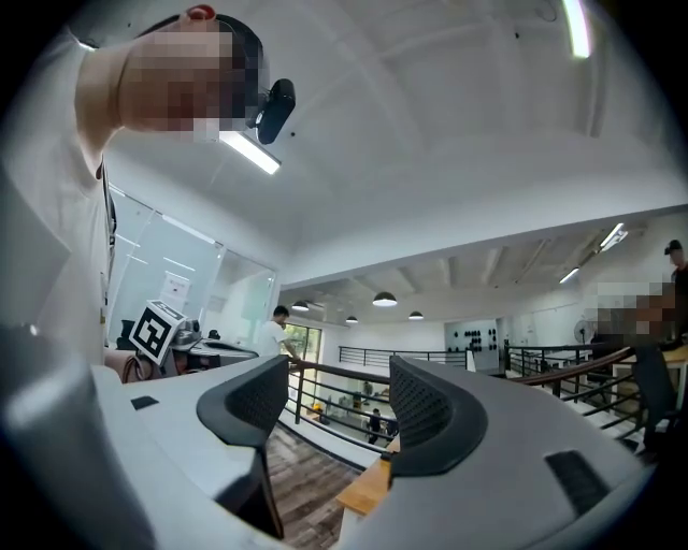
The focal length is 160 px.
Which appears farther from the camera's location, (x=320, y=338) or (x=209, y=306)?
(x=320, y=338)

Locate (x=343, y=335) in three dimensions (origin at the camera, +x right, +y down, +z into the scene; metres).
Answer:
(0.070, 3.157, 8.203)

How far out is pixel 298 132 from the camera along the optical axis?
176.9 cm

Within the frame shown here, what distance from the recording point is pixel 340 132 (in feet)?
5.828

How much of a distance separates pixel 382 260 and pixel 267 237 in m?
2.019

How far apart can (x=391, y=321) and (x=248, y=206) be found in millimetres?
6873

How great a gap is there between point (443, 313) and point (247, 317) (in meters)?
6.780

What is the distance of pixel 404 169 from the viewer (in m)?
2.117

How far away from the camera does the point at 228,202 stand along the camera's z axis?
2212mm

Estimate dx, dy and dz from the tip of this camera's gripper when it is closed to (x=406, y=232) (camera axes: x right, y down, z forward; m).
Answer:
(0.736, -0.535, 1.624)

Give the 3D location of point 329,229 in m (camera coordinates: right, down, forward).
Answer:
(-0.207, -0.756, 2.610)

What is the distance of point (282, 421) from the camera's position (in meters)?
1.649

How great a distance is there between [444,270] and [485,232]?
13.785 feet

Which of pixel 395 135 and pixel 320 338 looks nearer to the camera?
pixel 395 135

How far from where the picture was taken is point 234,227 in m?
2.243

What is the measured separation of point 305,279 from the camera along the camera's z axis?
2.459 m

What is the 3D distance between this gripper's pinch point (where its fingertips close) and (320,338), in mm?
8101

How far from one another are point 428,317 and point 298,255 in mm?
5934

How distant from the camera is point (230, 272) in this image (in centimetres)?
214.8

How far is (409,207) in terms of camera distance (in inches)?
72.28

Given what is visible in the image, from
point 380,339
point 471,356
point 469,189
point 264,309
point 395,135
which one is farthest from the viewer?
point 380,339

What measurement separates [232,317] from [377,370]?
6.605 meters

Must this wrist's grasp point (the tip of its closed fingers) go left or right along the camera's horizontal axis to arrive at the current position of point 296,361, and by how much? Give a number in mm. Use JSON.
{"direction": "left", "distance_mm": 613}

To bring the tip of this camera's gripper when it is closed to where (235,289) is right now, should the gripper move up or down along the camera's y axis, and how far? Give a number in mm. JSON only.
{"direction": "down", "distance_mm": 164}

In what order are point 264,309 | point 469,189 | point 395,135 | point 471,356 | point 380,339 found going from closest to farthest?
point 469,189
point 395,135
point 264,309
point 471,356
point 380,339

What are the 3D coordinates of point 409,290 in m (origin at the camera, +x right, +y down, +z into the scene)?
(2.722, 0.623, 6.333)
